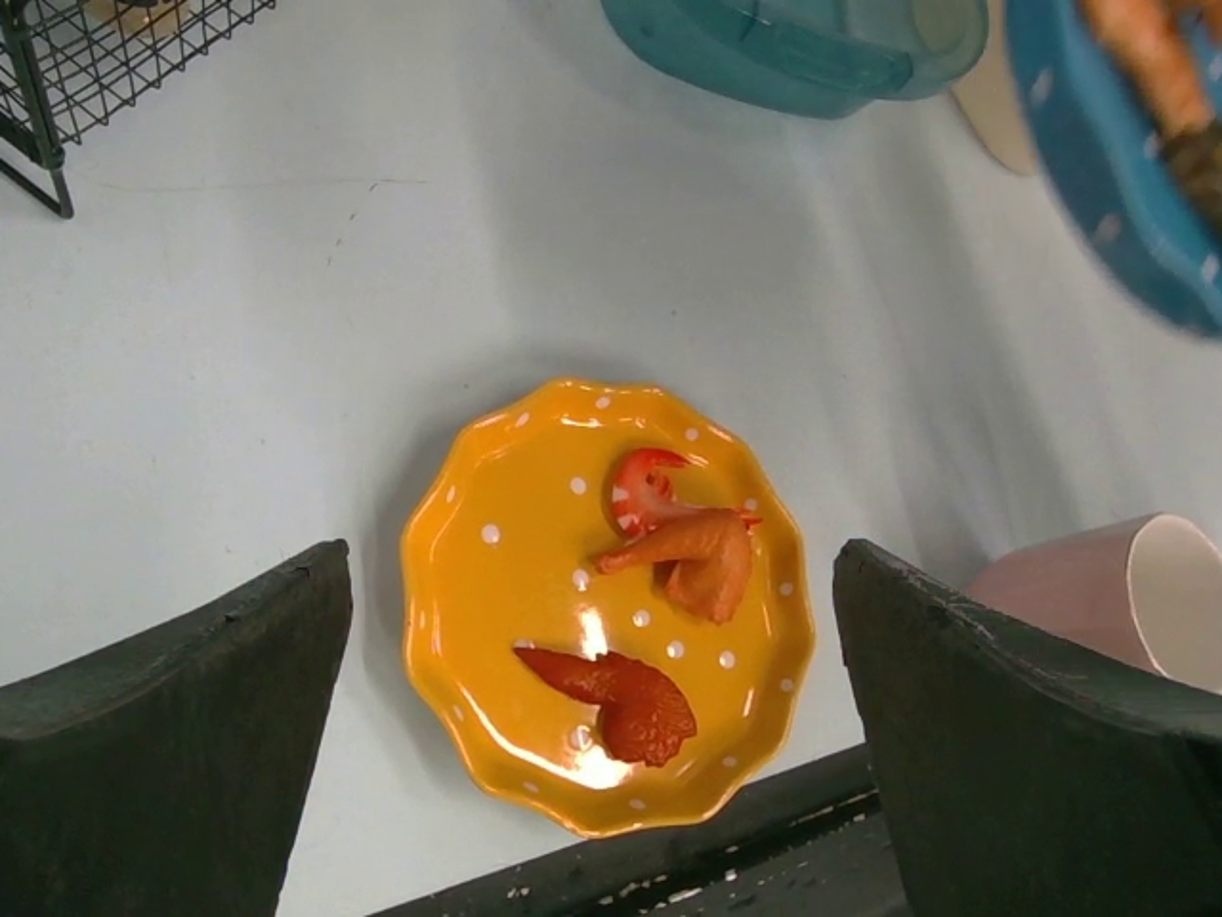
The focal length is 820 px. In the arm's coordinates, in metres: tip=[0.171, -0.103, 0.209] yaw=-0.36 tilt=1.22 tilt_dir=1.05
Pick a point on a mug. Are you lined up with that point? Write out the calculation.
Mug: at (1125, 587)
Spot straight below the gripper: (402, 650)
Gap right in the picture ≈ 0.297 m
Gap up in the picture ≈ 0.028 m
Picture right, in the arm's axes = (cos(yaw), sin(yaw)) = (cos(-0.36), sin(-0.36)) = (0.936, -0.352)
Picture up, in the arm's axes = (-sin(yaw), cos(yaw)) = (0.352, 0.936)
Move = gap right × picture right + gap up × picture up = 0.297 × (0.936, -0.352) + 0.028 × (0.352, 0.936) = (0.288, -0.078) m
Goal = tip + move = (0.171, -0.103) + (0.288, -0.078) = (0.459, -0.181) m
Distance to move = √(0.288² + (-0.078)²) = 0.298 m
Lined up (within 0.02 m)? 0.298 ≥ 0.02, so no
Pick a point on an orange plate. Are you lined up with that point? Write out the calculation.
Orange plate: at (506, 533)
Spot straight below the gripper: (402, 650)
Gap right in the picture ≈ 0.044 m
Gap up in the picture ≈ 0.052 m
Picture right, in the arm's axes = (cos(yaw), sin(yaw)) = (cos(-0.36), sin(-0.36)) = (0.936, -0.352)
Picture up, in the arm's axes = (-sin(yaw), cos(yaw)) = (0.352, 0.936)
Move = gap right × picture right + gap up × picture up = 0.044 × (0.936, -0.352) + 0.052 × (0.352, 0.936) = (0.059, 0.033) m
Goal = tip + move = (0.171, -0.103) + (0.059, 0.033) = (0.230, -0.070) m
Distance to move = √(0.059² + 0.033²) = 0.068 m
Lined up (within 0.02 m)? 0.068 ≥ 0.02, so no
